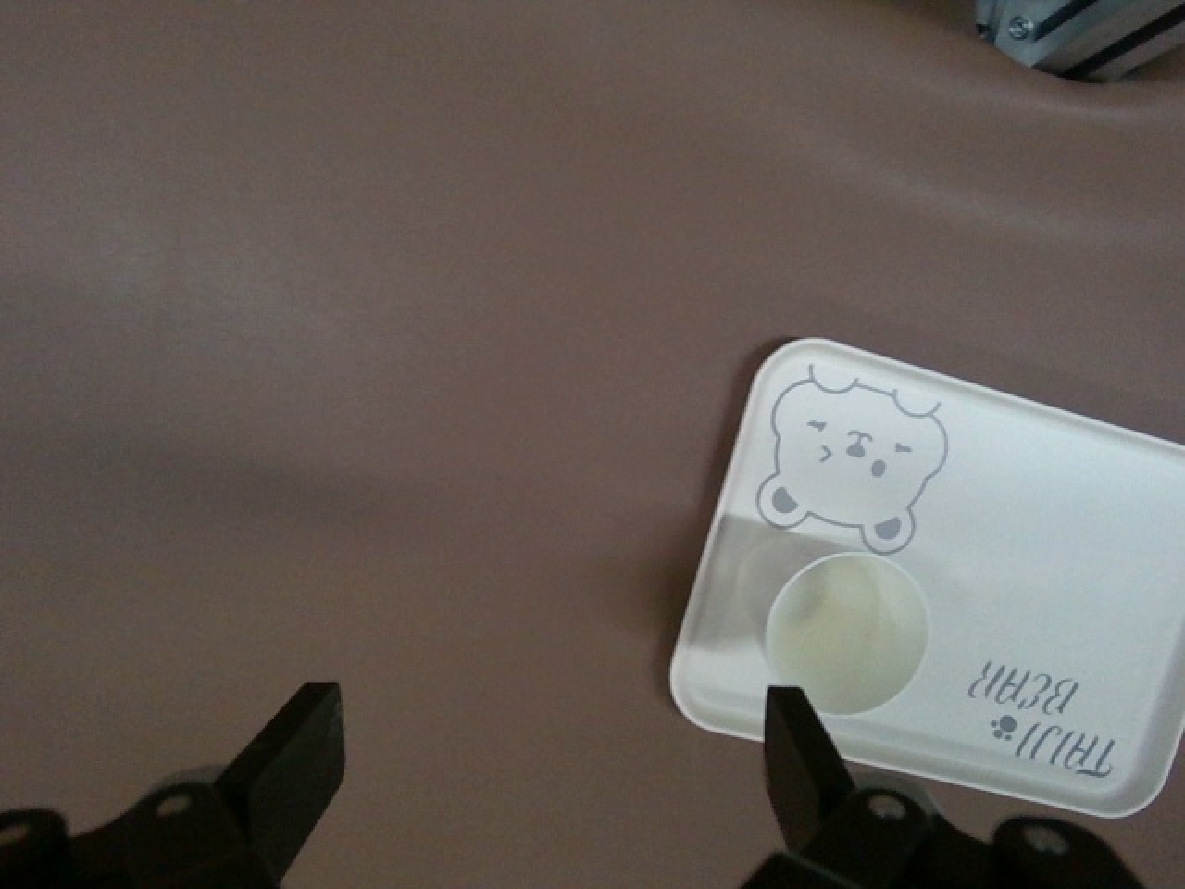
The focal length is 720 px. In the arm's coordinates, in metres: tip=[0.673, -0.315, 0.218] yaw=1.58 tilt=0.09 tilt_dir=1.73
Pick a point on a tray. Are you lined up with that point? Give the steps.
Tray: at (1030, 517)
Going straight down, the gripper lands at: (542, 538)
Gap right in the image ≈ 0.277 m
Gap up in the image ≈ 0.001 m
Image right, in the arm's axes = (cos(yaw), sin(yaw)) = (cos(1.58), sin(1.58)) = (-0.009, 1.000)
Image up, in the arm's axes = (-sin(yaw), cos(yaw)) = (-1.000, -0.009)
Move = gap right × image right + gap up × image up = 0.277 × (-0.009, 1.000) + 0.001 × (-1.000, -0.009) = (-0.003, 0.277) m
New position = tip + move = (0.673, -0.315) + (-0.003, 0.277) = (0.670, -0.038) m
Distance to move = √((-0.003)² + 0.277²) = 0.277 m
Lined up (within 0.02 m)? 0.277 ≥ 0.02, so no
